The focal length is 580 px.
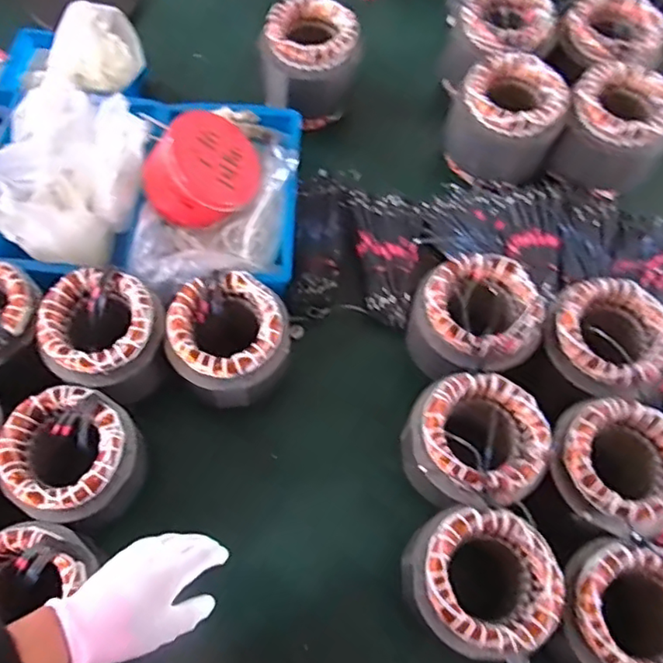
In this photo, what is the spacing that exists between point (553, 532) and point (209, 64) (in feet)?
2.990

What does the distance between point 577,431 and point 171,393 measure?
490 millimetres

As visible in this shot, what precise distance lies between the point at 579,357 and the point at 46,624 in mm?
615

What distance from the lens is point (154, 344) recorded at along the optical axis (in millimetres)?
680

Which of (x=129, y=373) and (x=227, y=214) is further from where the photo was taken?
(x=227, y=214)

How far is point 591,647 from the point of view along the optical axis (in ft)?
1.907

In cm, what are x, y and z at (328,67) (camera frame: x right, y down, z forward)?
(-0.9, -38.8, 88.7)

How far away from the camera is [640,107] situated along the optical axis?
0.882 metres

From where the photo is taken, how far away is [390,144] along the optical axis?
3.220 ft

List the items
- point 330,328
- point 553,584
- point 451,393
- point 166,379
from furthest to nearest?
1. point 330,328
2. point 166,379
3. point 451,393
4. point 553,584

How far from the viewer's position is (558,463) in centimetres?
66.2

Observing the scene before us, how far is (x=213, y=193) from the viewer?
30.57 inches

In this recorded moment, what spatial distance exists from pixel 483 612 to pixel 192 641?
0.349 m

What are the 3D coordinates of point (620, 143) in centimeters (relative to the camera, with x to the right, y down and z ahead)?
(39.5, -25.7, 86.5)

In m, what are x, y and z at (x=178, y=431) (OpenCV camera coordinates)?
(-0.206, 0.134, 0.752)

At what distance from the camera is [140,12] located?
1.088m

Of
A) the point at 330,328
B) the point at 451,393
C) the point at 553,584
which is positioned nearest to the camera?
the point at 553,584

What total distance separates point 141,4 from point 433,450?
995mm

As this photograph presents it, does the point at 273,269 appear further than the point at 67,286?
Yes

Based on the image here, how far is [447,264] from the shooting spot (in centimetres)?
73.3

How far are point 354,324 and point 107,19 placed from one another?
569mm

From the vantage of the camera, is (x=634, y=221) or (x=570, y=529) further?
(x=634, y=221)

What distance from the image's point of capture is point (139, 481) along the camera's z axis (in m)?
0.691
